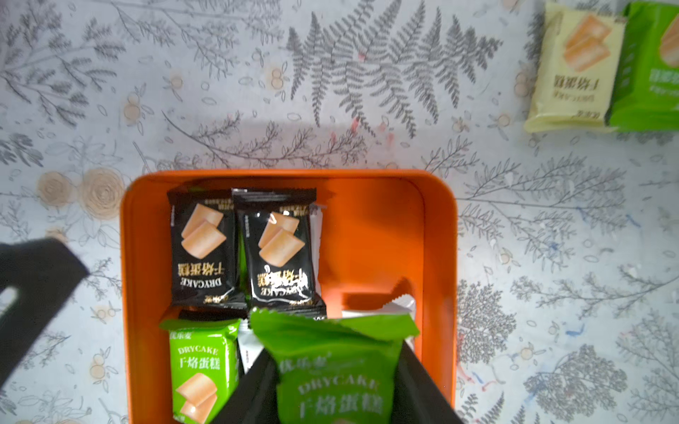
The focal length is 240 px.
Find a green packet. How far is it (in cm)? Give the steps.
Position in the image: (203, 352)
Opposite edges: (171, 371), (238, 371)
Size in the image = 238 - 171 = 67 px
Actual size ≈ 4.4 cm
Distance from the camera = focal length * actual size / size in the image = 240 * 4.4 / 67 = 15.8 cm
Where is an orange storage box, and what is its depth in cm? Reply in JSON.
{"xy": [390, 215], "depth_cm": 18.1}
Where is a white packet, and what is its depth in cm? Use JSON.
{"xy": [401, 306], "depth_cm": 18.0}
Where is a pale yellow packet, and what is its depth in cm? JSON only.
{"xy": [583, 36], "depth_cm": 15.7}
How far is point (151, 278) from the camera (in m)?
0.150
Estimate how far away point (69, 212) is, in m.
0.190
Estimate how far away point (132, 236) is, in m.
0.136
